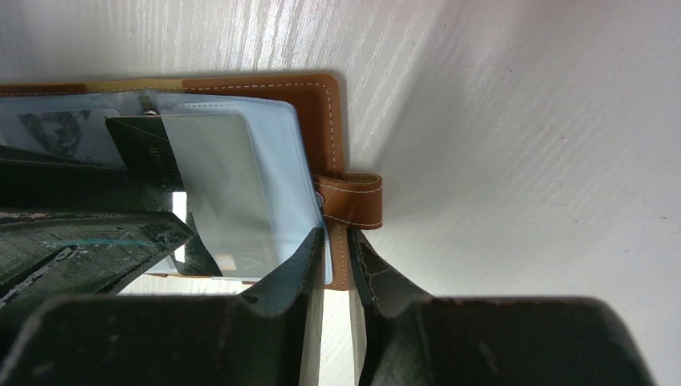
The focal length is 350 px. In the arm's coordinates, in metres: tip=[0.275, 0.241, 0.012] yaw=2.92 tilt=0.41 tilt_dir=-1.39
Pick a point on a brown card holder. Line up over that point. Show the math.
Brown card holder: pixel (351, 192)
Where the gripper would land: (335, 233)
Error right in the picture ≈ 0.007 m
Error up in the picture ≈ 0.022 m
Picture right, in the arm's axes = (cos(yaw), sin(yaw)) = (cos(2.92), sin(2.92)) = (-0.976, 0.220)
Picture up, in the arm's axes = (-sin(yaw), cos(yaw)) = (-0.220, -0.976)
Move = error right × picture right + error up × picture up = 0.007 × (-0.976, 0.220) + 0.022 × (-0.220, -0.976) = (-0.012, -0.020) m
Goal = tip + move = (0.275, 0.241) + (-0.012, -0.020) = (0.263, 0.221) m
Distance to move = √((-0.012)² + (-0.020)²) = 0.023 m
Already lined up (within 0.02 m)? 0.023 ≥ 0.02, so no
